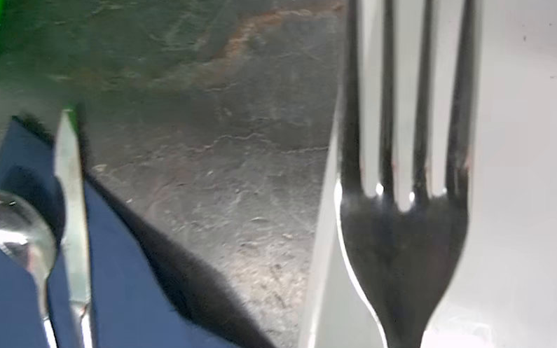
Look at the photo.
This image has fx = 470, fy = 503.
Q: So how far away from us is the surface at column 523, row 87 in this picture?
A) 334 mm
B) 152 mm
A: B
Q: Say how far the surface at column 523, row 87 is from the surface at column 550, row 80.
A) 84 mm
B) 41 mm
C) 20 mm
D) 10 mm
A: D
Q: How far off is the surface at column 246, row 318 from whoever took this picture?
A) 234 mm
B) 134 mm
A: A
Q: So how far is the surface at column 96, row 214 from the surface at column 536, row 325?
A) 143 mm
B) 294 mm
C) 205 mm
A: C
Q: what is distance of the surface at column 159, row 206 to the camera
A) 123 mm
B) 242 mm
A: B
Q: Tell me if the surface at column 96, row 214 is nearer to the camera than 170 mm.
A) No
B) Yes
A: A
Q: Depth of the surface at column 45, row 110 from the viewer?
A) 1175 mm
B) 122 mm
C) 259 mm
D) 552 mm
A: C
